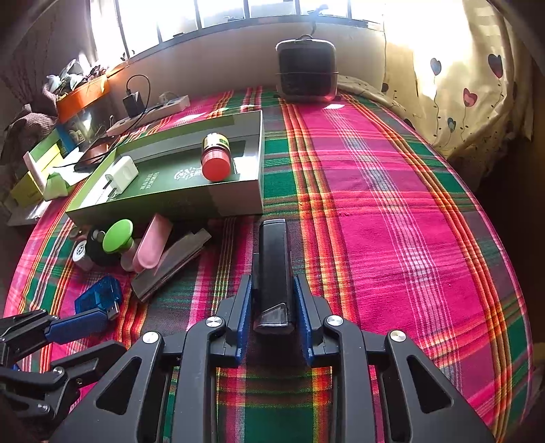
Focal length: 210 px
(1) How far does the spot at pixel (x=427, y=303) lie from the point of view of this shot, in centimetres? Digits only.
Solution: 10.6
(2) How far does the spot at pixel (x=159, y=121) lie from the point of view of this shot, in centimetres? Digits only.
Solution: 39.2
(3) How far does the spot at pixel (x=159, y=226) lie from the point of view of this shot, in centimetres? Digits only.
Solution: 14.7
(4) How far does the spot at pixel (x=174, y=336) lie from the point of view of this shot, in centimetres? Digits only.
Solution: 7.0
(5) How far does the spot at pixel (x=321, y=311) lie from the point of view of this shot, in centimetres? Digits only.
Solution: 8.6
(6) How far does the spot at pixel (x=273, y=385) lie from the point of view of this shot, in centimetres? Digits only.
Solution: 9.1
